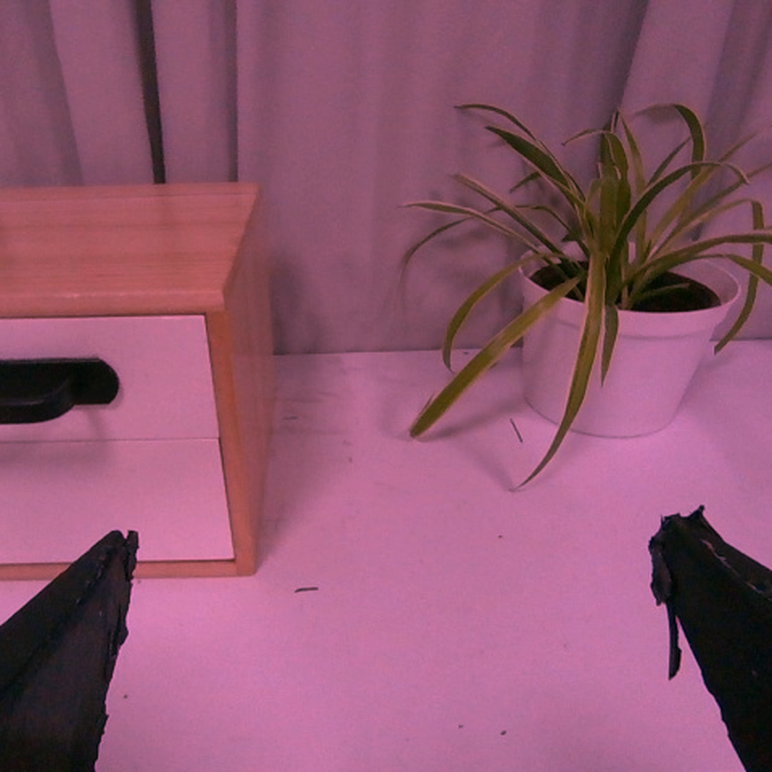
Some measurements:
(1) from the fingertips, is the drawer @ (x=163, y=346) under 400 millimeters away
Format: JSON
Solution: {"result": true}
